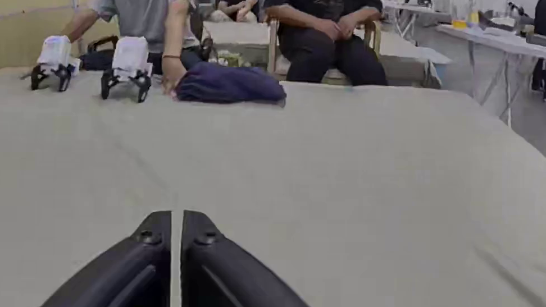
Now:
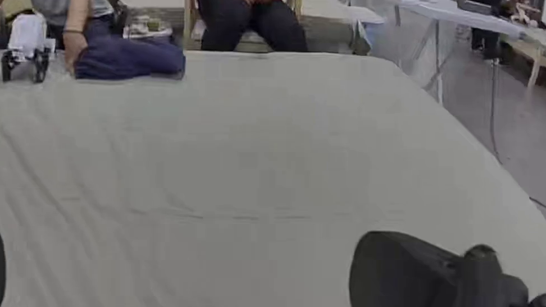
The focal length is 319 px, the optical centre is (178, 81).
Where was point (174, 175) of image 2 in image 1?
[300, 186]
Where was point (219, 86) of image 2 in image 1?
[319, 113]
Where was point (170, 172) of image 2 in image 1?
[295, 184]
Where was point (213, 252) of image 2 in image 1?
[351, 250]
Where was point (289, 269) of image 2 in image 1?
[417, 262]
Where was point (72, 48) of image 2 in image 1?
[170, 73]
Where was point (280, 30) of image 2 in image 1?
[361, 66]
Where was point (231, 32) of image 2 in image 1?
[316, 67]
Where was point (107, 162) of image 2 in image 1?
[232, 174]
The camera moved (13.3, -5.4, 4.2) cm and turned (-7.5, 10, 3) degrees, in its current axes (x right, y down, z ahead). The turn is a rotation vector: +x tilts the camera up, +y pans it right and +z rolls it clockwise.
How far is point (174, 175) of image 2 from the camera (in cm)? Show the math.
Same point in image 1: (300, 186)
Lens distortion: too large to triangulate
Estimated depth ≈ 52.6 cm
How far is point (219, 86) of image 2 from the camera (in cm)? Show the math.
Same point in image 1: (319, 113)
Lens distortion: too large to triangulate
Estimated depth ≈ 84.5 cm
